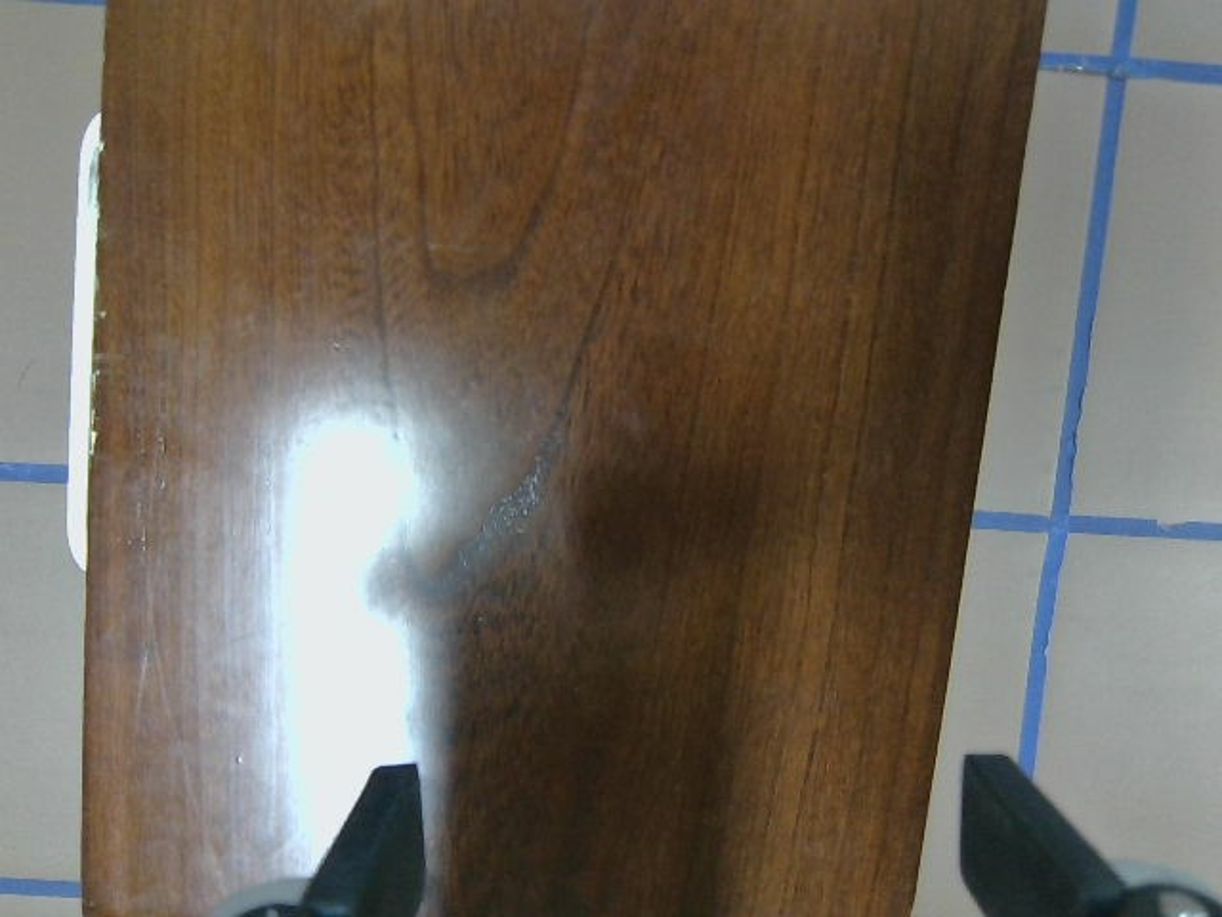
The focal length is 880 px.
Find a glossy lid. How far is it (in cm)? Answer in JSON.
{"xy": [575, 440], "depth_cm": 25.5}
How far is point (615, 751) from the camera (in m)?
0.267
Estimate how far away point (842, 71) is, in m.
0.245
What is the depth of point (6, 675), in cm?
48.1
